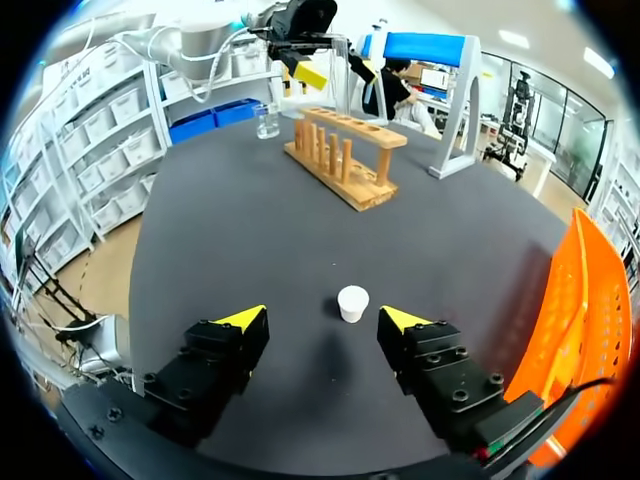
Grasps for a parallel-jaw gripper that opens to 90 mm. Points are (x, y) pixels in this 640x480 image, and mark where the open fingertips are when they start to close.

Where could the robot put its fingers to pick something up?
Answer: [[324, 305], [378, 314]]

